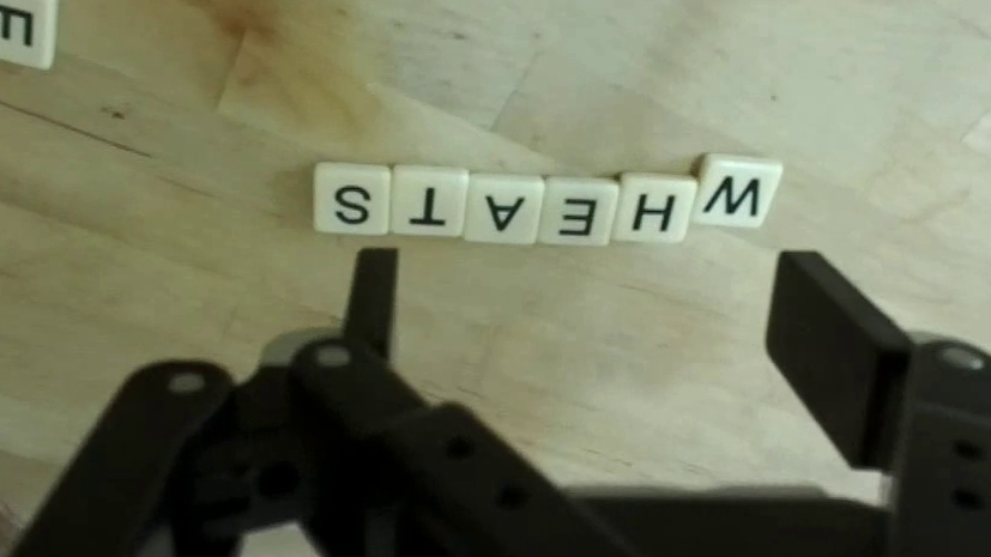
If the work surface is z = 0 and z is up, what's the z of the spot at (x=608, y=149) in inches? 0.0
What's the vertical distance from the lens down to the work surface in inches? 7.2
